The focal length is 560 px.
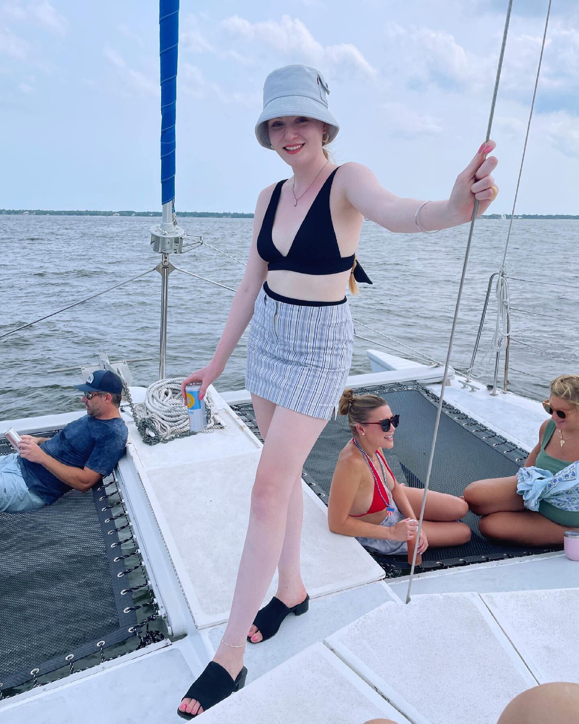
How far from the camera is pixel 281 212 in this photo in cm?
154

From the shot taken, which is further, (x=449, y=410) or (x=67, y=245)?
(x=67, y=245)

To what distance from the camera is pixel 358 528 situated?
220 centimetres

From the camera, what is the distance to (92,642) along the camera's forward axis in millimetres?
1803

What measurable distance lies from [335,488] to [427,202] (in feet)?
4.29

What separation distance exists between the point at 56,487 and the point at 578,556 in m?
2.35

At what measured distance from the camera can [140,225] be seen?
66188 millimetres

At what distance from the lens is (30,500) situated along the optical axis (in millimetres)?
2633

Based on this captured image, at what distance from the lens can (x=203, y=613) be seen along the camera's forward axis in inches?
71.6

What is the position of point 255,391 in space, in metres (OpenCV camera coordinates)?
(-0.10, 0.09, 1.62)

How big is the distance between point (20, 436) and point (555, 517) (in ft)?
8.50

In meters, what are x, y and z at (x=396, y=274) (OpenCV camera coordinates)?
(3.69, -3.01, 19.19)

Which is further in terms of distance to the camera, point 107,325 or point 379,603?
point 107,325

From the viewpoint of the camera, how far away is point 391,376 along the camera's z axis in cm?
425

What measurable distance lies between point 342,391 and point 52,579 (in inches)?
55.4

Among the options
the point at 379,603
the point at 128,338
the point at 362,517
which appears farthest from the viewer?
the point at 128,338

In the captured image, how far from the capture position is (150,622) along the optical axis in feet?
6.19

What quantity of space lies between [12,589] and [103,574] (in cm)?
33

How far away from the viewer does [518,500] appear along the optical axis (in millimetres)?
2514

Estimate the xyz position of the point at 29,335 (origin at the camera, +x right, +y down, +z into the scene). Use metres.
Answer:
(-4.75, -0.48, 10.17)

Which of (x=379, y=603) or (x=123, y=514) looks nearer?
(x=379, y=603)

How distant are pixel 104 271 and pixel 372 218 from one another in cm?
1781

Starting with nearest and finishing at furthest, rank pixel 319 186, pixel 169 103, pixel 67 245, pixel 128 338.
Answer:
pixel 319 186, pixel 169 103, pixel 128 338, pixel 67 245
